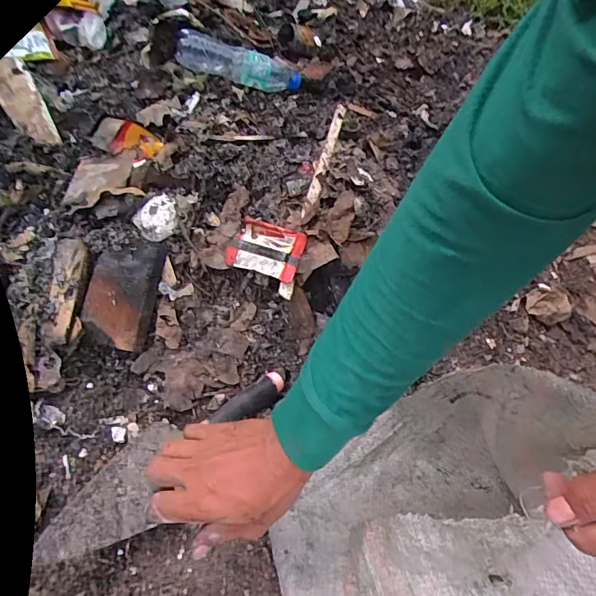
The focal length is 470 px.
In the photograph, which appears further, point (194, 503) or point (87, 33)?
point (87, 33)

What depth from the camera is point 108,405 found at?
2.045 ft

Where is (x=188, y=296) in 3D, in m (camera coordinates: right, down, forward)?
(-0.156, -0.001, 0.661)

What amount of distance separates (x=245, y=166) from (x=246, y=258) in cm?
16.4

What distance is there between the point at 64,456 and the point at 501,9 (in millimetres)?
1671

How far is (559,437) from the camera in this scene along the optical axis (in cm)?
40.1

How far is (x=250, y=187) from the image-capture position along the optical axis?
2.222ft

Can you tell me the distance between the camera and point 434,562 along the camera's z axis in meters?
0.433

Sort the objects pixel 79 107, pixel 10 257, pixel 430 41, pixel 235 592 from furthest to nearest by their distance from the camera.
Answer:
pixel 430 41 → pixel 79 107 → pixel 10 257 → pixel 235 592

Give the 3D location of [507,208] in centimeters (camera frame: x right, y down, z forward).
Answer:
(12.1, -5.2, 26.9)

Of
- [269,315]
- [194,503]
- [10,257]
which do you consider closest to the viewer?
[194,503]

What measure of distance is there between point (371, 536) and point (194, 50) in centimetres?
88.1

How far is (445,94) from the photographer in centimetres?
116.7

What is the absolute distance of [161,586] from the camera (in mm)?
520

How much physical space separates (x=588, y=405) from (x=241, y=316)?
0.413 meters

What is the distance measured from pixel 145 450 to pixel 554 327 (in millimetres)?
617

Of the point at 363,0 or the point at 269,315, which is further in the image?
the point at 363,0

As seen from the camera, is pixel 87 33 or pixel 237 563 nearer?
pixel 237 563

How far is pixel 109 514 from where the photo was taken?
0.509 m

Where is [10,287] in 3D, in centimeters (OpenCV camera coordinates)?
(-42.2, -1.5, 68.5)

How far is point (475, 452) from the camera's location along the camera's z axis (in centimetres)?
56.4

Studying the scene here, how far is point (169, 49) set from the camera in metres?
0.903

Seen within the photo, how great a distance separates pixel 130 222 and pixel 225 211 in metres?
0.176
